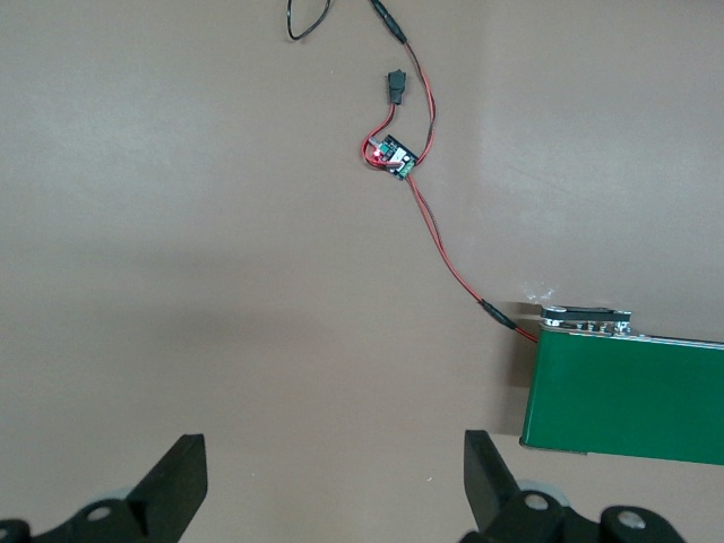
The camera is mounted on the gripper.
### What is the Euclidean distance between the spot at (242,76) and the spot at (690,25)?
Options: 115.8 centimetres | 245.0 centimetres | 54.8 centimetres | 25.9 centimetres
54.8 centimetres

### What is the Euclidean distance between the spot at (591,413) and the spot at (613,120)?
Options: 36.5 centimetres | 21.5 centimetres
36.5 centimetres

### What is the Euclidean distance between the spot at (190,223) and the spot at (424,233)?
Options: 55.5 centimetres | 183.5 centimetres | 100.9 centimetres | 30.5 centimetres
30.5 centimetres

